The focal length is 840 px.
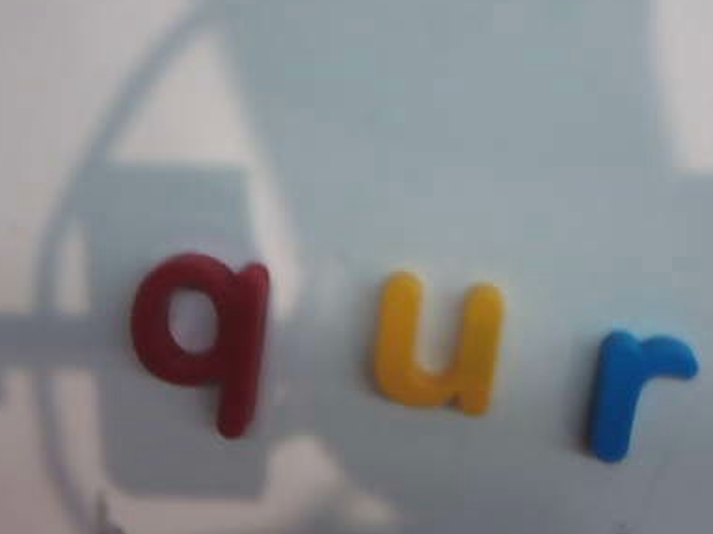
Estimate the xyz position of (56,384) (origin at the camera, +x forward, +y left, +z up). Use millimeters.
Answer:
(169, 56, -22)

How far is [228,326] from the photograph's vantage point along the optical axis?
0.156 meters

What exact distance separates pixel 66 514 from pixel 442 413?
0.077 metres

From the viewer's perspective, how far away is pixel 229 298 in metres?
0.155

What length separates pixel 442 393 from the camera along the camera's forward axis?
0.509 feet

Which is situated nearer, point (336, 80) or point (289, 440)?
point (336, 80)

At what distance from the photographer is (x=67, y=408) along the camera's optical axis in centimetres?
17.0

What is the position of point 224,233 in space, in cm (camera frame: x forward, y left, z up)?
(15.5, 2.4, 0.6)

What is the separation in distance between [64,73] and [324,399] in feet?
0.243

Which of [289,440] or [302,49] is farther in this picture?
[289,440]

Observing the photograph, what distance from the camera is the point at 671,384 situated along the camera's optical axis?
15.2cm

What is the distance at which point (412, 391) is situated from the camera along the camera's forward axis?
0.155 metres

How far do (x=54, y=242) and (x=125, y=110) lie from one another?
0.093 feet

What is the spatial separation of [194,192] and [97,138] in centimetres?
1.9

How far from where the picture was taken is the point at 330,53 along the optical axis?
5.65 inches

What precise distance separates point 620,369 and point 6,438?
0.117m

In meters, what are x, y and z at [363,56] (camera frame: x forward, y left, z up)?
(0.143, -0.001, 0.036)

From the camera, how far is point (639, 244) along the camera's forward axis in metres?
0.145

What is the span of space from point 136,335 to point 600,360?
0.083 metres

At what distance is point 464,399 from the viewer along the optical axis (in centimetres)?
15.5
